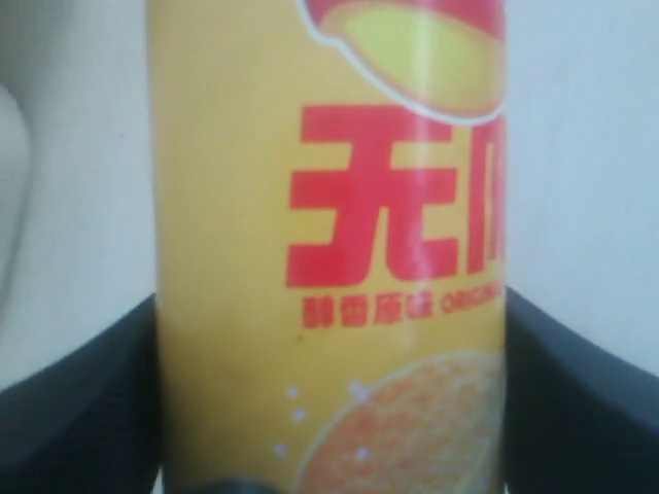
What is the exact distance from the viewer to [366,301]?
0.258 ft

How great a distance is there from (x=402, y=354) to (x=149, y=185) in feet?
0.604

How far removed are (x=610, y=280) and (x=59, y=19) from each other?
0.278 m

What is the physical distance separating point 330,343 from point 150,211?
0.584 feet

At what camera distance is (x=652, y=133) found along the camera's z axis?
0.235m

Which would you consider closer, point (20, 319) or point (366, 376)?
point (366, 376)

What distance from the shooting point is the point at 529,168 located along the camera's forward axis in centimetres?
23.5

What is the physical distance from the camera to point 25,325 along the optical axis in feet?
0.770

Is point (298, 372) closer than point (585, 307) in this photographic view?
Yes

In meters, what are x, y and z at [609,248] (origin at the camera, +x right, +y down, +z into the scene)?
(0.130, 0.011, 0.235)

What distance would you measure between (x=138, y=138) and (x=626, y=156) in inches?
8.81

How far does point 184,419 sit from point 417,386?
4.1 centimetres

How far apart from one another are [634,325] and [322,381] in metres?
0.214

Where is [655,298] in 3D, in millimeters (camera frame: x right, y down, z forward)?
(151, 34, 236)

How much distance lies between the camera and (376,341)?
0.259ft

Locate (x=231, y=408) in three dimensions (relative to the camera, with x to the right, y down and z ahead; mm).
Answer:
(-13, 26, 71)

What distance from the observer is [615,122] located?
0.235m

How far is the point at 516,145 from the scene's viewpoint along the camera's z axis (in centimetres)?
23.4

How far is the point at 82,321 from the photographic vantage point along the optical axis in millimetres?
235

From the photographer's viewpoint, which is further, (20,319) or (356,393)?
(20,319)

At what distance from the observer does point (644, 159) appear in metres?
0.235
